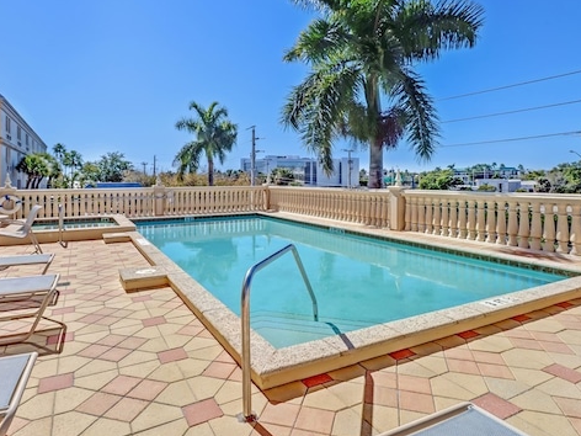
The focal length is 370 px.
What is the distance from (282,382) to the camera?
236 centimetres

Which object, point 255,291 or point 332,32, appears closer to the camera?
point 255,291

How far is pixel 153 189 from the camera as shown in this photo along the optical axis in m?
11.4

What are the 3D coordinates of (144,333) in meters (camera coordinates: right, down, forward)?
(-1.22, 0.96, 3.02)

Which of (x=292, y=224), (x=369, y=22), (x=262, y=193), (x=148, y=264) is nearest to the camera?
(x=148, y=264)

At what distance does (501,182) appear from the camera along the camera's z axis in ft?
90.0

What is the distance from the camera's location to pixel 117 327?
3.13 meters

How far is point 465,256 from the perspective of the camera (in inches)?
256

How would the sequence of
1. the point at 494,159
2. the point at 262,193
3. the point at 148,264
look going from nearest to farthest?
the point at 148,264, the point at 262,193, the point at 494,159

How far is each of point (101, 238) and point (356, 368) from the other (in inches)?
268

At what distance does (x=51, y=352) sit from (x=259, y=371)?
160 cm

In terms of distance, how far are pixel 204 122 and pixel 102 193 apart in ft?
44.7

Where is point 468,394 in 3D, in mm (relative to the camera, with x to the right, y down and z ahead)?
(1029, 1034, 2342)

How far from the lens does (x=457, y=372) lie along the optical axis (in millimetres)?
2606

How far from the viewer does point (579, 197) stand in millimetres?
5878

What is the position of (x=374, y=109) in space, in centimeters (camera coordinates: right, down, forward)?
(203, -269, 940)

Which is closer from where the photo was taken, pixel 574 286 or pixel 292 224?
pixel 574 286

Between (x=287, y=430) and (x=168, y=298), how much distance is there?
7.74 feet

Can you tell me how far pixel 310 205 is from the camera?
11.4 m

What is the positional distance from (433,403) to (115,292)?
11.0 feet

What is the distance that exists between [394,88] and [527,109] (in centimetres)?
2430

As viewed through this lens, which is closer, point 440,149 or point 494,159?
point 440,149

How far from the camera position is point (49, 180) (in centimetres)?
2995
